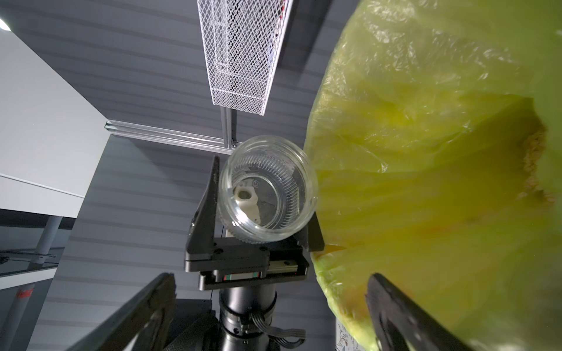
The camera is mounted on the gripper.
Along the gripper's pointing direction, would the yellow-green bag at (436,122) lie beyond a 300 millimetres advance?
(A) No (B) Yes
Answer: A
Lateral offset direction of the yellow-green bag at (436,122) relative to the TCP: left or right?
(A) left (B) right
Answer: B
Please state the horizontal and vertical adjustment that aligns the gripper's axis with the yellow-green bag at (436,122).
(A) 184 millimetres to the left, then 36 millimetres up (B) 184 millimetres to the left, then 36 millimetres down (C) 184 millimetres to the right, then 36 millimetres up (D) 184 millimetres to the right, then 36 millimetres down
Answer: C
